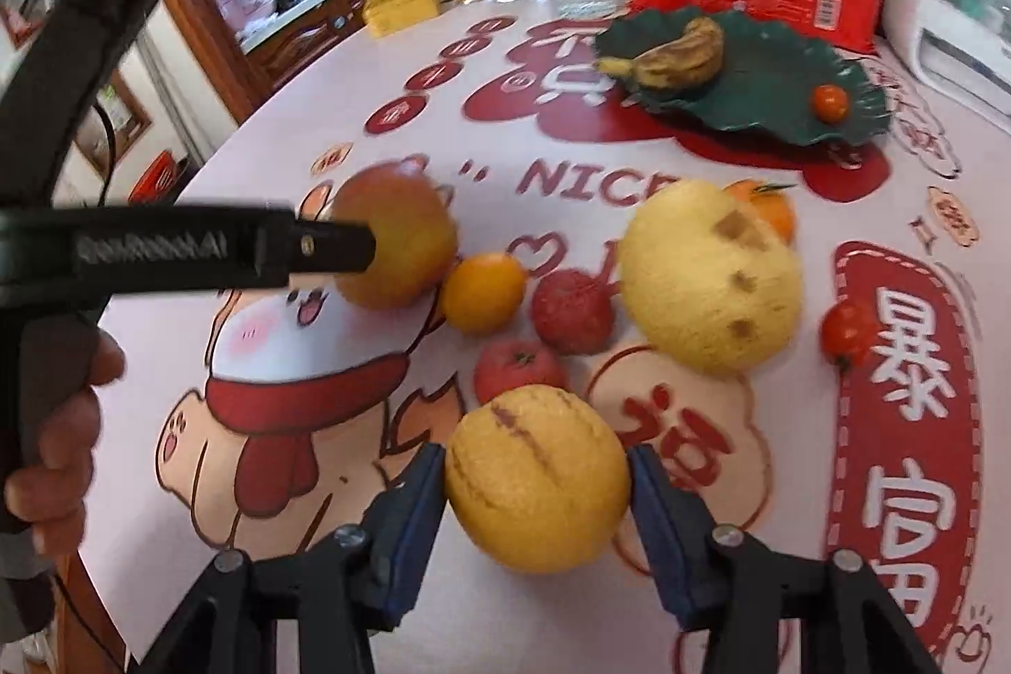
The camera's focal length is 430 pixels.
### If a strip of tape covers one side edge of the picture far enough to hide the apple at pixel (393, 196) but not the banana, which edge is it on: right or left?
left

### If a curtain were drawn across the photo starting from the right edge, would the banana be hidden before the centre is?
yes

### Would the plate at pixel (766, 82) mostly fit inside a crop of the image's right half?
yes

### If the picture were flipped upside down, would the banana be below the yellow fruit at pixel (537, 473)?
yes

